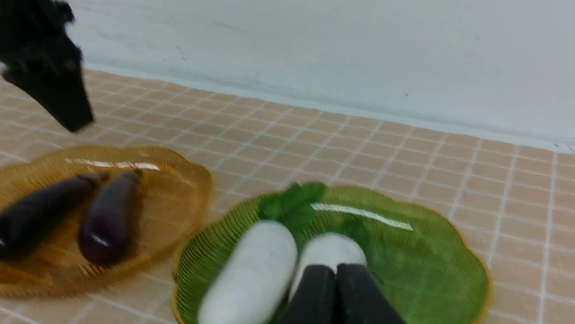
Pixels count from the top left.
Check if the point at (188, 179) is closer to camera than the radishes at (251, 282). Yes or no? If something is missing from the image, reply 'unknown'.
No

Depth of the point at (227, 77) minus depth of the point at (430, 70)?
163 mm more distance.

Seen from the camera, which is farther off, the point at (145, 39) or the point at (416, 296)?
Farther: the point at (145, 39)

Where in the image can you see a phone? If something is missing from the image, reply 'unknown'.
unknown

